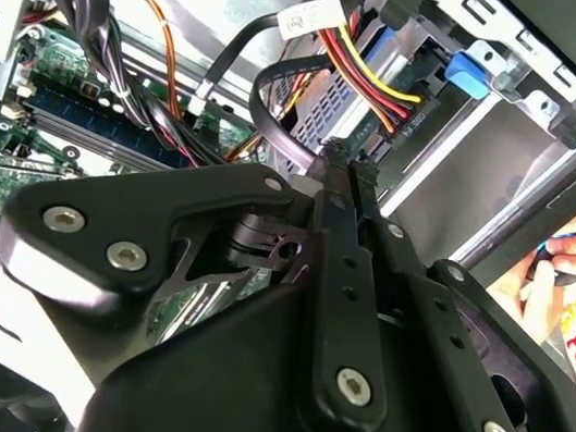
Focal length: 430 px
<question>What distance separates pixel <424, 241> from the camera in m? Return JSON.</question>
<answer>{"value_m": 0.256}</answer>
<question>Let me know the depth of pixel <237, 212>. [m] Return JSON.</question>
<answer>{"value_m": 0.102}</answer>
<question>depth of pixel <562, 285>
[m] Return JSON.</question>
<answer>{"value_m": 0.412}</answer>
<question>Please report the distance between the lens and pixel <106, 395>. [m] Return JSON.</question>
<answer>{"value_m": 0.057}</answer>
